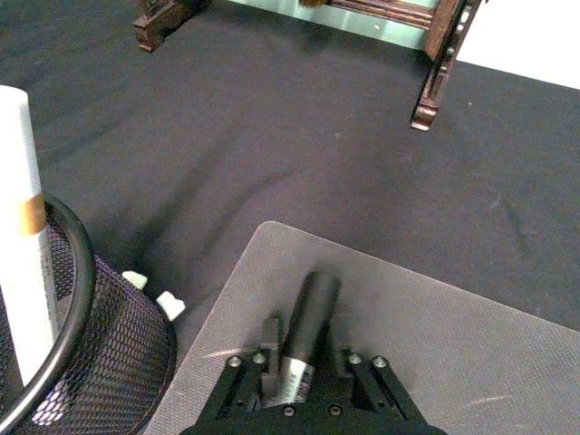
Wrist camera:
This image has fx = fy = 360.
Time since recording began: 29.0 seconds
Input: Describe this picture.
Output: A black gripper is at a dark cylindrical object over a grey mat on a dark cloth, with a black mesh container holding a white roll on the left and dark wooden feet at the top.
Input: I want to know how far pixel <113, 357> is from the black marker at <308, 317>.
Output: The segment joining pixel <113, 357> and the black marker at <308, 317> has a length of 85 mm.
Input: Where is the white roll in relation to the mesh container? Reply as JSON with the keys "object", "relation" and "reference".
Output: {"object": "white roll", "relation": "in", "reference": "mesh container"}
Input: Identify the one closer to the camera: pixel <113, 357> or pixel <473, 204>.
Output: Of pixel <113, 357> and pixel <473, 204>, the one in front from the camera's view is pixel <113, 357>.
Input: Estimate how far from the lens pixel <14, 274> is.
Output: From the look of it, pixel <14, 274> is 112 mm from the camera.
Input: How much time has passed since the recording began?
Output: 29.0 seconds
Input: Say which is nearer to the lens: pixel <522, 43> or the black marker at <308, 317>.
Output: Comparing pixel <522, 43> with the black marker at <308, 317>, the nearer to the camera is the black marker at <308, 317>.
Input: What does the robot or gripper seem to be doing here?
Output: Gripping a black cylindrical object
